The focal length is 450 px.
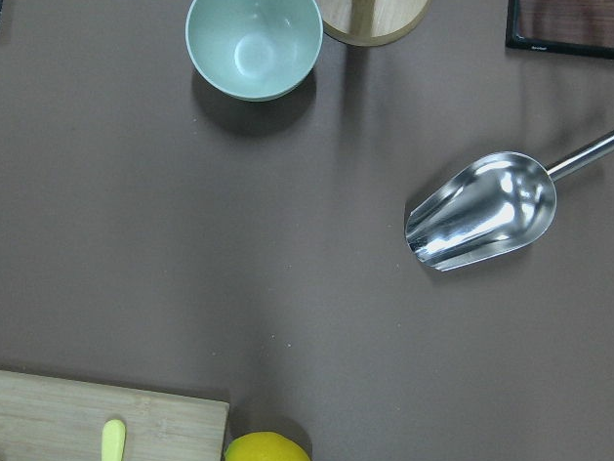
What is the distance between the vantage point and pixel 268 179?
1.599 ft

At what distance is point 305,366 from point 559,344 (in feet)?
0.888

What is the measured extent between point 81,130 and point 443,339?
0.449 meters

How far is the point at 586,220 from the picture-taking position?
0.486 metres

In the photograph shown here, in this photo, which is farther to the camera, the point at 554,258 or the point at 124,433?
the point at 554,258

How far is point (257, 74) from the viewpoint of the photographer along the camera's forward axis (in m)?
0.489

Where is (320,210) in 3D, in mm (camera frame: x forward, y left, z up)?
(485, -15, 22)

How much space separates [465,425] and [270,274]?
0.842ft

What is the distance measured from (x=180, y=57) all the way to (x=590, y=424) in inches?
23.18

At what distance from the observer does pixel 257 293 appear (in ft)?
1.572

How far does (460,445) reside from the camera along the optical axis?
469 millimetres

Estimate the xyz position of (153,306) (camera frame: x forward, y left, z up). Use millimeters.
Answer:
(477, 162, -80)

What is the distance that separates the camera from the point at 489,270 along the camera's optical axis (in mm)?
482

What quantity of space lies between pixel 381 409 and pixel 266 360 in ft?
0.425

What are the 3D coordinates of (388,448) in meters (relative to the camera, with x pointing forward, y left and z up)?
(0.469, -0.085, -0.227)

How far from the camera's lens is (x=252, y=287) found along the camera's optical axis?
1.573ft

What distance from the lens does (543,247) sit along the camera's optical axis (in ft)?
1.587

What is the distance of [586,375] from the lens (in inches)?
18.68

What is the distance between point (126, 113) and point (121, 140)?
0.029 meters
